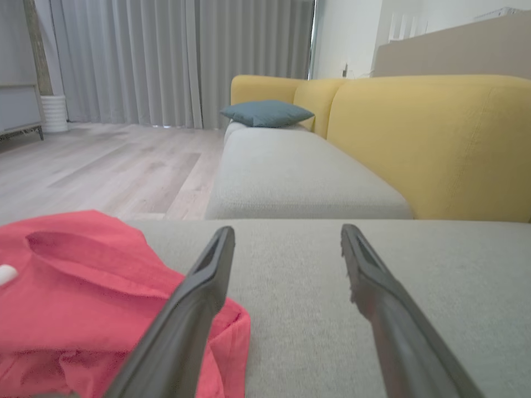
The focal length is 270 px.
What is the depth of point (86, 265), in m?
0.251
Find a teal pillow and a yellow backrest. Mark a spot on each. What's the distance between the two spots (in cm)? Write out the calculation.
Teal pillow: pixel (270, 113), depth ≈ 169.2 cm
Yellow backrest: pixel (457, 135), depth ≈ 65.4 cm
Difference across the image ≈ 67.0 cm
Depth difference = 169.2 - 65.4 = 103.8 cm
Total distance = √(difference across the image² + depth difference²) = √(67.0² + 103.8²) = 123.5 cm
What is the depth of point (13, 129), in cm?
202.8
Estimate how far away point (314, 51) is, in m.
3.214
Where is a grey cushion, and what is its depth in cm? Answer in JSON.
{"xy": [526, 293], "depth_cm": 33.9}
